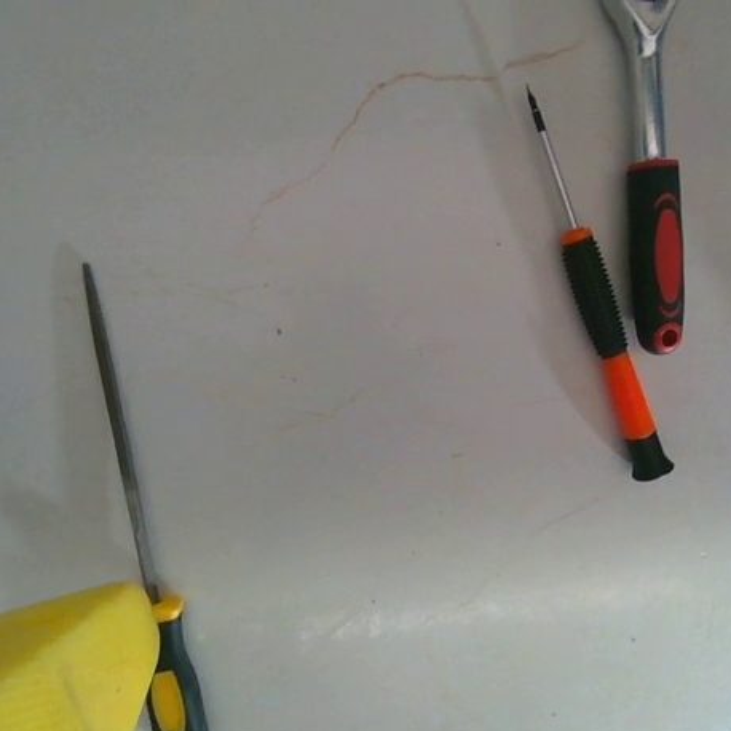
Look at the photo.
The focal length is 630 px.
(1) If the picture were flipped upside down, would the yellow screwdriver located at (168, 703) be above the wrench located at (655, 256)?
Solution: yes
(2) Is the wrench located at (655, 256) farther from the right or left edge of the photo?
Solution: left
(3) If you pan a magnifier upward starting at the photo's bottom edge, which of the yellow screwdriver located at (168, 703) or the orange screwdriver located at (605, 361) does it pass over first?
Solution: the yellow screwdriver
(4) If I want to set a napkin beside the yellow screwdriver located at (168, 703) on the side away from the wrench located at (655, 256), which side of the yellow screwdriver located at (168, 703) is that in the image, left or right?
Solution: left
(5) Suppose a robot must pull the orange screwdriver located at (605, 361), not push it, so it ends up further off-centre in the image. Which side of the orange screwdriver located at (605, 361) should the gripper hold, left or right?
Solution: right
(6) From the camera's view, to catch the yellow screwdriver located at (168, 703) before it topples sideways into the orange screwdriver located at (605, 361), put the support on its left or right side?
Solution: right
